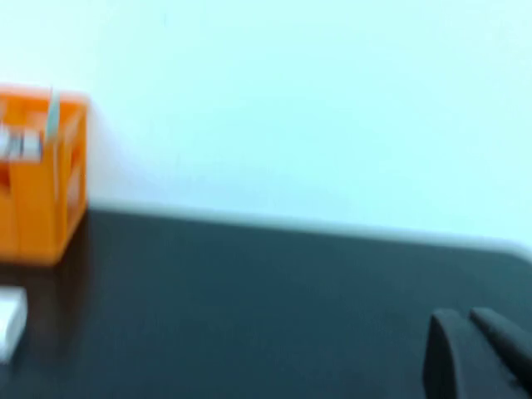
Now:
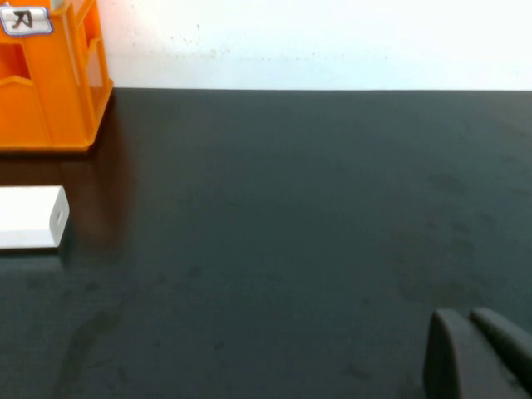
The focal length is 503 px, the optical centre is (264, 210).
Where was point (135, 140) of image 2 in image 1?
[101, 257]
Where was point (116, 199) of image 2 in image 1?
[74, 313]
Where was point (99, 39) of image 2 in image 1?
[82, 163]
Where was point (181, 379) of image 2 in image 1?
out of view
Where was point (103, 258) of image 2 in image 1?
[52, 373]
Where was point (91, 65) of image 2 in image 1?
[71, 186]
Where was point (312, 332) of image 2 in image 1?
out of view
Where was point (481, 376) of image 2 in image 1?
on the gripper
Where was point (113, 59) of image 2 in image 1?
[92, 181]
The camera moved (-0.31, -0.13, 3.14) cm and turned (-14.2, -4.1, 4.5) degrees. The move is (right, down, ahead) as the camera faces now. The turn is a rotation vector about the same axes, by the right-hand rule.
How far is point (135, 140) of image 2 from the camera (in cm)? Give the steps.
Same point in image 1: (101, 257)
Lens distortion: small
Corrected for the turn = (101, 257) rotated by (14.2, 4.1, -4.5) degrees = (139, 143)
Disparity in x = 139 - 135 = 4 px, too small to triangulate
Depth ≈ 50.4 cm
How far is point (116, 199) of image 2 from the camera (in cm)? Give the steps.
Same point in image 1: (74, 313)
Lens distortion: small
Corrected for the turn = (74, 313) rotated by (14.2, 4.1, -4.5) degrees = (121, 199)
Disparity in x = 121 - 116 = 5 px, too small to triangulate
Depth ≈ 43.6 cm
